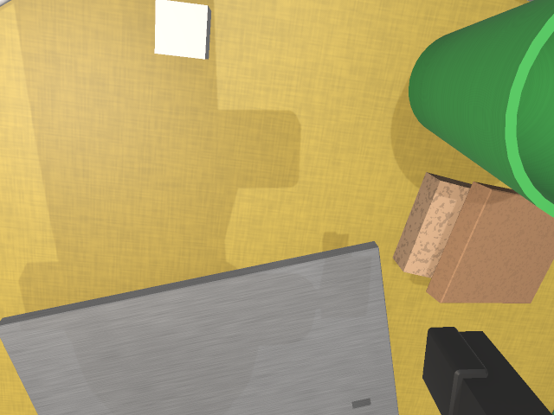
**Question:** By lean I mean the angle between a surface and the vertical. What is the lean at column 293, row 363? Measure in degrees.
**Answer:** 90°

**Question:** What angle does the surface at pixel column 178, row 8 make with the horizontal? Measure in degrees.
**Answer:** 0°

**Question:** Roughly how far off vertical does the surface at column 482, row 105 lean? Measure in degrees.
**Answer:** 6°

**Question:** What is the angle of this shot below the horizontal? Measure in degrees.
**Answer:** 71°

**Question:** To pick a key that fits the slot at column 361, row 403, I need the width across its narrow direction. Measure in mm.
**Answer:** 5 millimetres

